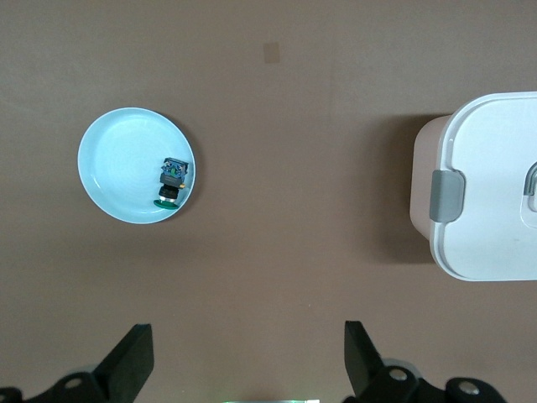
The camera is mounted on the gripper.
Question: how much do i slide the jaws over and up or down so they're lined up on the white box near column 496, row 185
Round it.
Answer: Right by 28 centimetres, then up by 7 centimetres

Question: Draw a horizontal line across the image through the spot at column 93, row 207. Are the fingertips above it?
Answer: No

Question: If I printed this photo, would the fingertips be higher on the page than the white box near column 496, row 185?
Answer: No

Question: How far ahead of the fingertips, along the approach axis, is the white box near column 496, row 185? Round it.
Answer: ~23 centimetres

